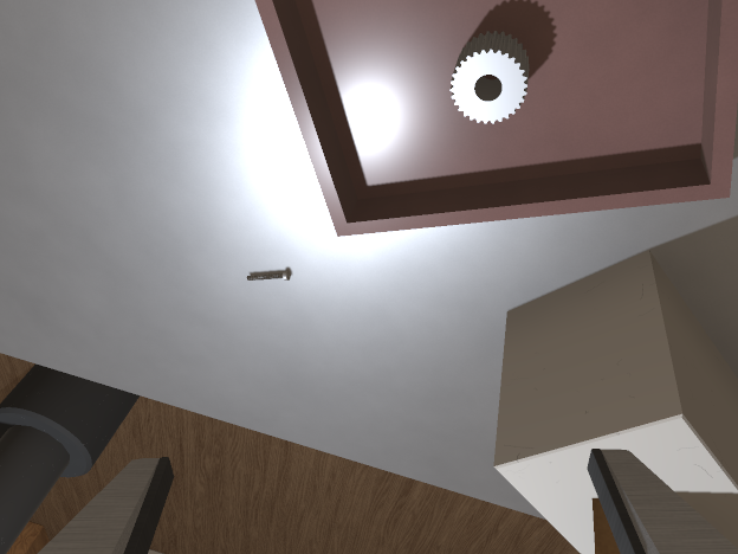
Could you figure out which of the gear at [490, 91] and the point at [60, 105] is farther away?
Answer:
point at [60, 105]
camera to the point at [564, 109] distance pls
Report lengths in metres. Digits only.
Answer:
0.251
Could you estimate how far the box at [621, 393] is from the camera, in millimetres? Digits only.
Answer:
235
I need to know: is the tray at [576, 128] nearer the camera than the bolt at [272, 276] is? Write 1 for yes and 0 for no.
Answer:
1
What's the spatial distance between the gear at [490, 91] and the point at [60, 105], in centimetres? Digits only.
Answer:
21.7
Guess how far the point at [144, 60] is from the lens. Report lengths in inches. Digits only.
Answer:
11.2
